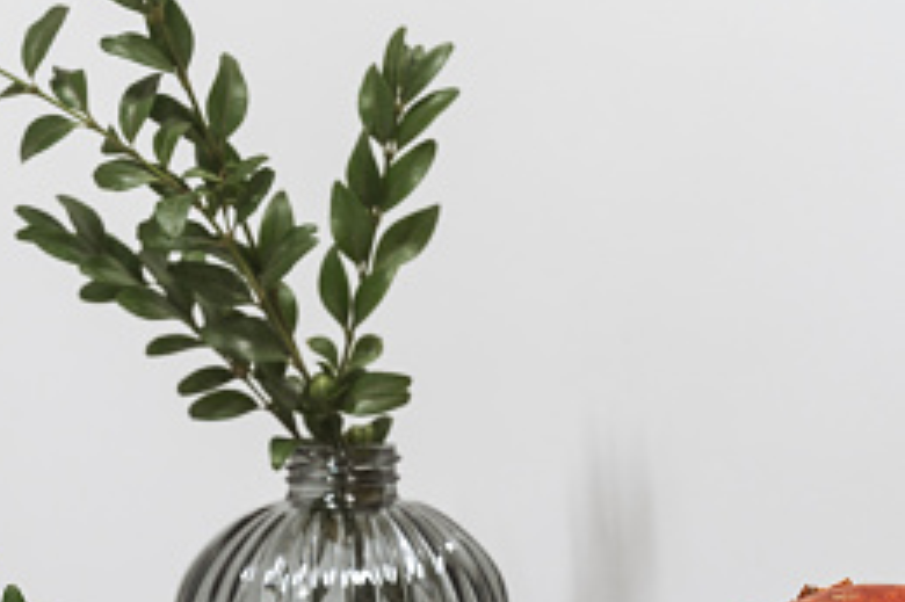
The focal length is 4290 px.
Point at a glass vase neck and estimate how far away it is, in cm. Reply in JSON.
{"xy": [342, 474], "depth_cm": 117.4}
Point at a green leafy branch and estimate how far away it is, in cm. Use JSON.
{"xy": [210, 189], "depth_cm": 118.9}
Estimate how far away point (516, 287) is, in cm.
127.6
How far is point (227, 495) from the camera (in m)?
1.337
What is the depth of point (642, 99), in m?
1.253
